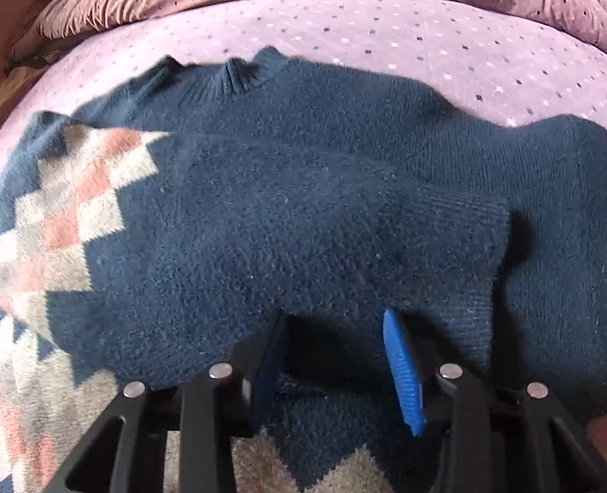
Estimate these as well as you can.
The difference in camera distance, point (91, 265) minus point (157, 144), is -3.7 cm.
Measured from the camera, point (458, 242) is 12.0 cm away.
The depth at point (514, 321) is 10.7 cm.
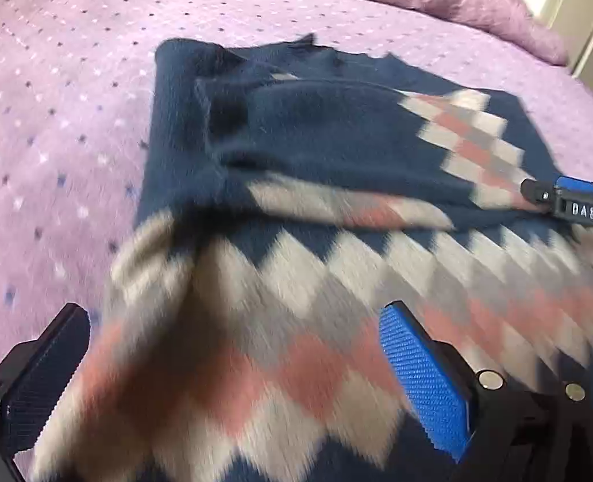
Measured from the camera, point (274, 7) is 47.2 cm away.
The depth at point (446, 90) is 40.5 cm.
